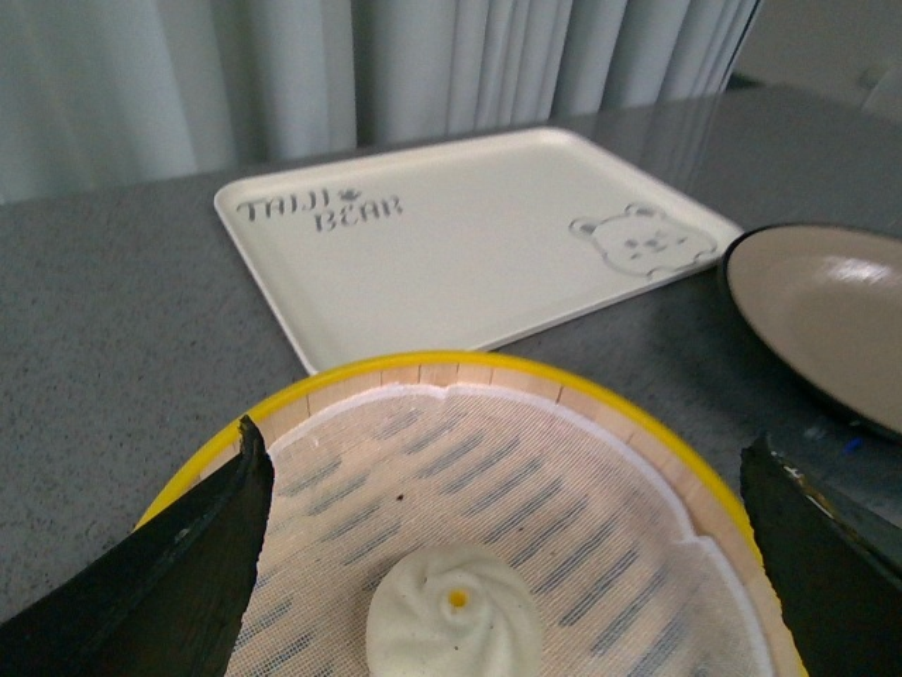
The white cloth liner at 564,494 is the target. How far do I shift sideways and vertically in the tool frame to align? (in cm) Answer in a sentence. The in-plane displacement from the gripper axis to the white cloth liner at 564,494 amounts to 4.1 centimetres right and 11.1 centimetres down.
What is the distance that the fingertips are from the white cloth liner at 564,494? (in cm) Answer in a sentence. The white cloth liner at 564,494 lies roughly 15.9 centimetres from the fingertips.
